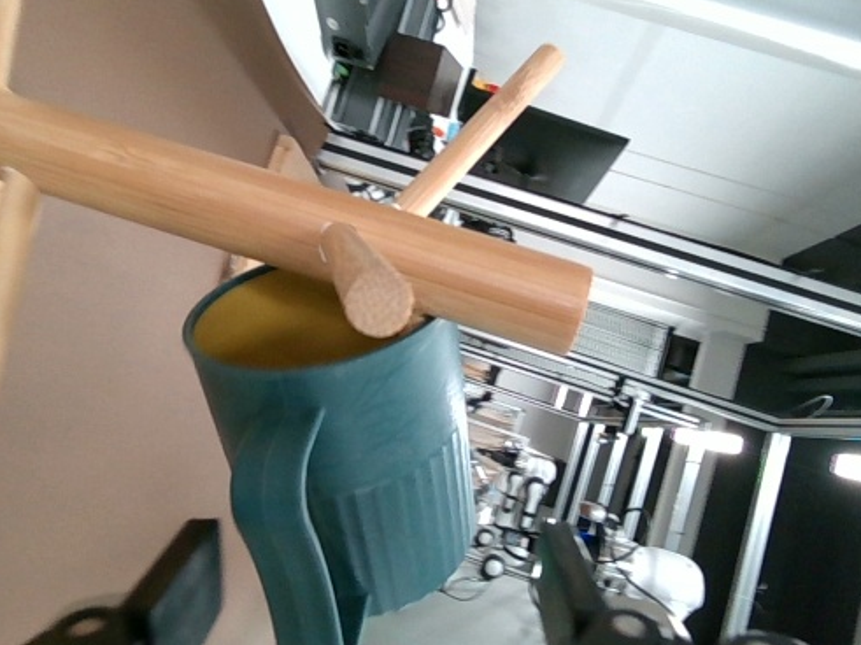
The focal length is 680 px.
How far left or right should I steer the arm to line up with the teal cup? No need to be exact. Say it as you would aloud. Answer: left: one centimetre
